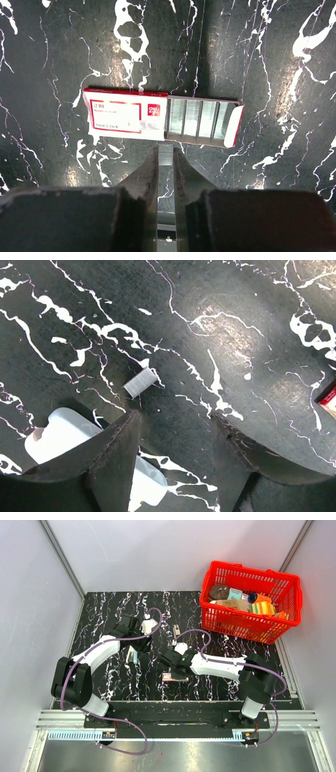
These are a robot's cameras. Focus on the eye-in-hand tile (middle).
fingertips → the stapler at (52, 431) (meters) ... 0.101
